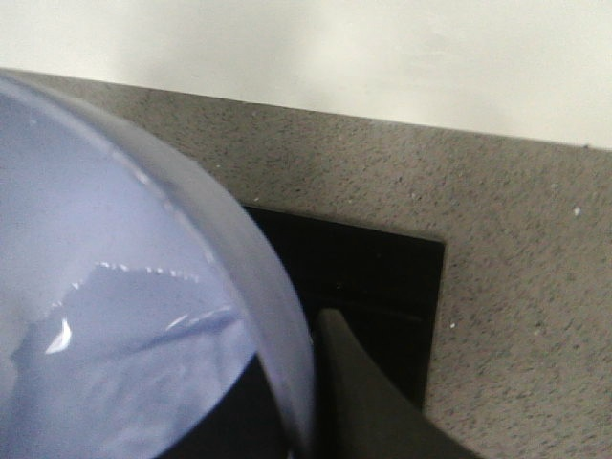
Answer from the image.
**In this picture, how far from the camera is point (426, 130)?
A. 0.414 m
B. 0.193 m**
A

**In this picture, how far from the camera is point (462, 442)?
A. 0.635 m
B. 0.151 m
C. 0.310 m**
C

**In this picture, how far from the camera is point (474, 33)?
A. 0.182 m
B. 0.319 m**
B

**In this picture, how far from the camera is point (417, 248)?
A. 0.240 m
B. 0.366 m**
B

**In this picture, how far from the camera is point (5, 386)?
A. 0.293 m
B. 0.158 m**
B

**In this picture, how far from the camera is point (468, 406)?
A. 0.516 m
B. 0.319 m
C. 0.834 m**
B

